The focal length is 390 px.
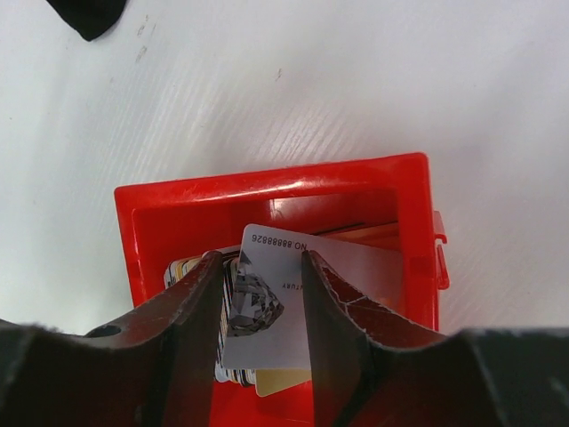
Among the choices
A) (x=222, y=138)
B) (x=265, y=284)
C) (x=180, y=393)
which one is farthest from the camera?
(x=222, y=138)

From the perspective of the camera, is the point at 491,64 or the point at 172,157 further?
the point at 172,157

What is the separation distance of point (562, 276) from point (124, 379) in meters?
0.191

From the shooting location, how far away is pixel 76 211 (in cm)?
26.3

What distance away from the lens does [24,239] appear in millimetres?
285

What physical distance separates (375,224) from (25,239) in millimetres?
264

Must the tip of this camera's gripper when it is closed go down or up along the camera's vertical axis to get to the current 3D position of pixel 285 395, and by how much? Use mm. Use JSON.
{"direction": "down", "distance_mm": 90}

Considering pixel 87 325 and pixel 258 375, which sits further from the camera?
pixel 87 325

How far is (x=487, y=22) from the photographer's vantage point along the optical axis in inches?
6.61

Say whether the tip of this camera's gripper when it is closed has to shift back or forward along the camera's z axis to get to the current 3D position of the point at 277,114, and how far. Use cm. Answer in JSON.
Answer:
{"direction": "forward", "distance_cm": 5.5}

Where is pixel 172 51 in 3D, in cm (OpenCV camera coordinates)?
(-6.4, -9.3, 21.8)

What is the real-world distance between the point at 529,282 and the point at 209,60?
0.195 m

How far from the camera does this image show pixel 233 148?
21.6 centimetres

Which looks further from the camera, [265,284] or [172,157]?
[172,157]

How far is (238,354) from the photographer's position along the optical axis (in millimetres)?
139

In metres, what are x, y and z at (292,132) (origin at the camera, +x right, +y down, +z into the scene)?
(0.004, -0.042, 0.204)

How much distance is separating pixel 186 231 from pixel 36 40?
194 millimetres

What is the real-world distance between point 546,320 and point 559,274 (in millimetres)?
23

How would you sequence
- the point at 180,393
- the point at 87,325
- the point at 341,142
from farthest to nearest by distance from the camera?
the point at 87,325 > the point at 341,142 > the point at 180,393

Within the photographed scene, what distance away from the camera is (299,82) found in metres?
0.198

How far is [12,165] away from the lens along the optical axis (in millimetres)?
276

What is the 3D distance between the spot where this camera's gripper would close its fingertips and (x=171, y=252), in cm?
4.3

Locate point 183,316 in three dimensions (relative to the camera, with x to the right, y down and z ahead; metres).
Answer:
(-0.022, 0.022, 0.082)

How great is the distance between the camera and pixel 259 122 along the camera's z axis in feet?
0.684

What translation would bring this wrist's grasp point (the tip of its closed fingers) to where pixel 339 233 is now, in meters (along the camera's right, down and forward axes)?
(0.033, -0.008, 0.025)

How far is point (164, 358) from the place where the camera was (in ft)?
0.198

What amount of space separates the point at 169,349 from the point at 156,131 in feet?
0.627
